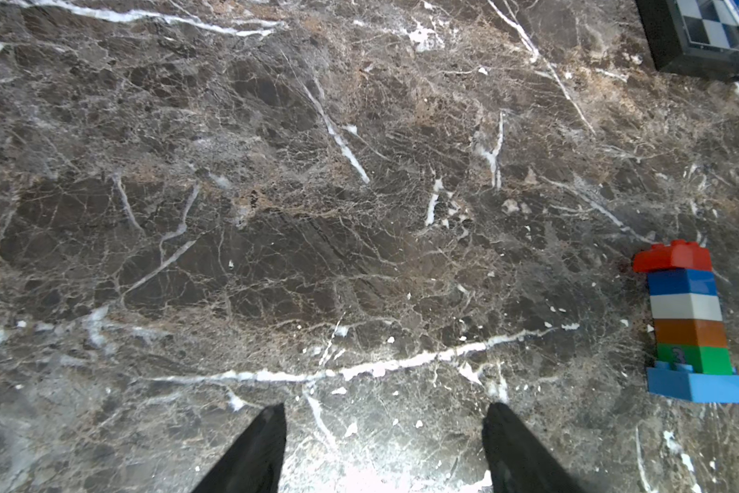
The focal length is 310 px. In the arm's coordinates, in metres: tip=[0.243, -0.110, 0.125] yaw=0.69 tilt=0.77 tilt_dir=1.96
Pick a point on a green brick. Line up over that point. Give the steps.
Green brick: pixel (710, 359)
Where the gripper would land: (330, 371)
Gap right in the picture ≈ 0.290 m
Gap up in the picture ≈ 0.001 m
Picture right, in the arm's axes = (cos(yaw), sin(yaw)) = (cos(0.69), sin(0.69)) = (0.771, 0.637)
Picture up, in the arm's axes = (-sin(yaw), cos(yaw)) = (-0.637, 0.771)
Move = gap right · picture right + gap up · picture up = 0.290 · (0.771, 0.637) + 0.001 · (-0.637, 0.771) = (0.223, 0.186) m
Target = tip + move = (0.243, -0.110) + (0.223, 0.186) = (0.466, 0.076) m
Length of the move = √(0.223² + 0.186²) = 0.290 m
Lined up before the move (within 0.02 m)? 0.290 ≥ 0.02, so no
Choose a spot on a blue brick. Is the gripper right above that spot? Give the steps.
Blue brick: pixel (679, 281)
Where the gripper would land: (330, 371)
Gap right in the picture ≈ 0.284 m
Gap up in the picture ≈ 0.058 m
Picture right, in the arm's axes = (cos(yaw), sin(yaw)) = (cos(0.69), sin(0.69)) = (0.771, 0.637)
Picture up, in the arm's axes = (-sin(yaw), cos(yaw)) = (-0.637, 0.771)
Move = gap right · picture right + gap up · picture up = 0.284 · (0.771, 0.637) + 0.058 · (-0.637, 0.771) = (0.182, 0.226) m
Target = tip + move = (0.243, -0.110) + (0.182, 0.226) = (0.425, 0.116) m
Length of the move = √(0.182² + 0.226²) = 0.290 m
Lined up (within 0.02 m)? 0.290 ≥ 0.02, so no
